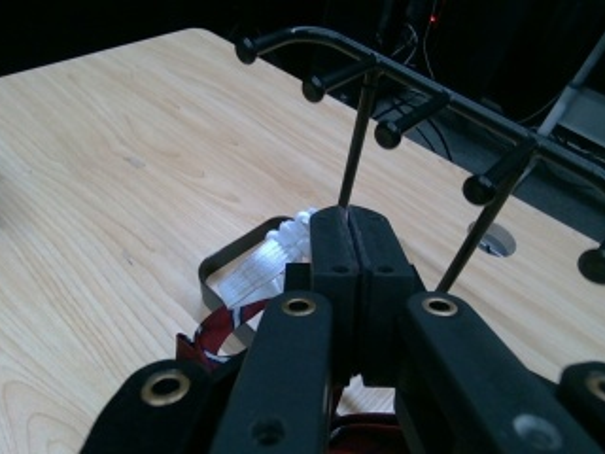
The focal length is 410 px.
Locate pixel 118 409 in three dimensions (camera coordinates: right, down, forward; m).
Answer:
(-0.025, 0.025, 0.055)

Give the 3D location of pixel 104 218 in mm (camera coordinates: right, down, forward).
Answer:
(-173, -8, 362)

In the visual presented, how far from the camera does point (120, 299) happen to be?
310 millimetres

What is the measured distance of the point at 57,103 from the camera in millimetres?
472

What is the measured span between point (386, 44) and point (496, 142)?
2.076 ft

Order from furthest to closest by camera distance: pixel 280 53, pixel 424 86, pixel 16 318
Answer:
pixel 280 53, pixel 16 318, pixel 424 86

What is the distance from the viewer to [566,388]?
0.188ft

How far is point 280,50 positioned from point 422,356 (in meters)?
1.60

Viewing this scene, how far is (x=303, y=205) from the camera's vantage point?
0.41 meters

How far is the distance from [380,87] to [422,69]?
0.26 meters

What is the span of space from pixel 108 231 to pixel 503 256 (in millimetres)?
365

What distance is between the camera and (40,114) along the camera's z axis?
1.489 feet

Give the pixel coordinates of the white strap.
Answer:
[265, 258]

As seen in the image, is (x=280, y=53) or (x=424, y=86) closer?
(x=424, y=86)

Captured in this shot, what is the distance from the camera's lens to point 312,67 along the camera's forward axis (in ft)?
5.10

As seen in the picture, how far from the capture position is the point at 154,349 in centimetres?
28.6

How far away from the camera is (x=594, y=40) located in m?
1.32
